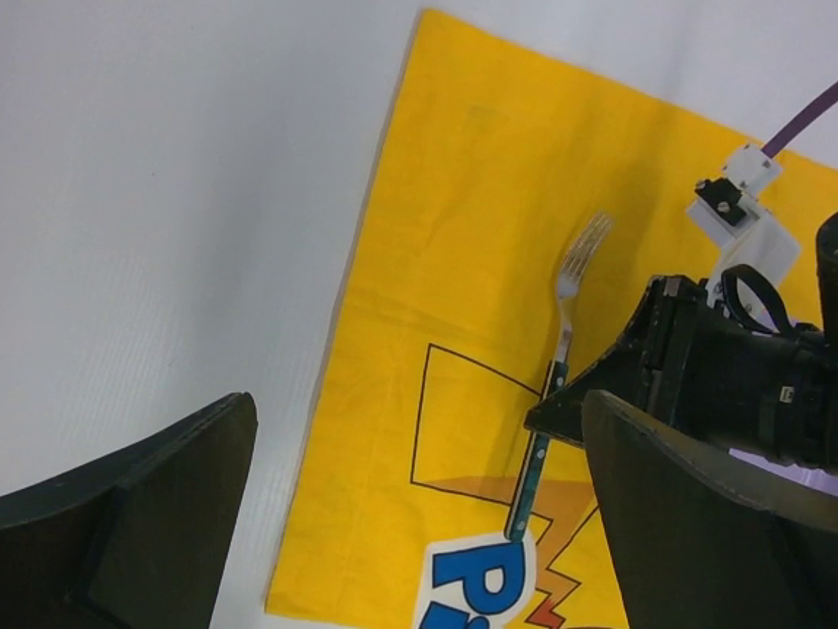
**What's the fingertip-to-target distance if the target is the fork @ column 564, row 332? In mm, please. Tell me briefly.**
Straight-line range from the fingertips to the fork @ column 564, row 332: 252 mm.

